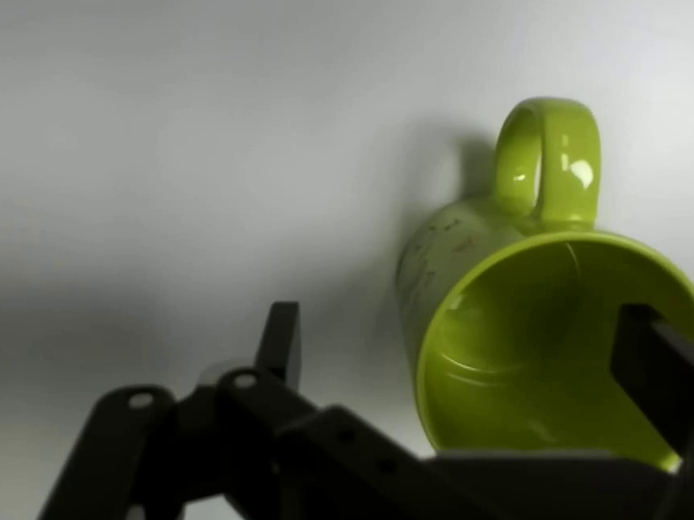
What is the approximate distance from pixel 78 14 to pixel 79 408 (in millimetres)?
173

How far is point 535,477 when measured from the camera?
92 millimetres

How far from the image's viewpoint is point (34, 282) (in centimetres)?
26.1

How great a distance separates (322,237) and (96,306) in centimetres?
10.6

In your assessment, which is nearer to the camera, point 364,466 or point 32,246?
point 364,466

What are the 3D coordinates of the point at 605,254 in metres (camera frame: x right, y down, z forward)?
(0.090, -0.002, 0.204)

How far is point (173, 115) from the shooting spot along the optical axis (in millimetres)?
243

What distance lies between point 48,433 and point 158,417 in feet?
0.70

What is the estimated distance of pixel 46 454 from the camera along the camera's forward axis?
282mm

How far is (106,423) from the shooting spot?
102 mm

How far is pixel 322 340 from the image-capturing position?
26.6cm

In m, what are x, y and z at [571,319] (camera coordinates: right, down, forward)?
(0.095, 0.025, 0.249)

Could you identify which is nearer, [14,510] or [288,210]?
[288,210]

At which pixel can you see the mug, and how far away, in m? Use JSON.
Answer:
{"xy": [544, 306], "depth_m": 0.253}

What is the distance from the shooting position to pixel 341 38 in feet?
0.77

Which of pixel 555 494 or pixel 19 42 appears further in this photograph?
pixel 19 42

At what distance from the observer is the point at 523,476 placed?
0.09 metres

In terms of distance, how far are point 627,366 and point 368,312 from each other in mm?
126
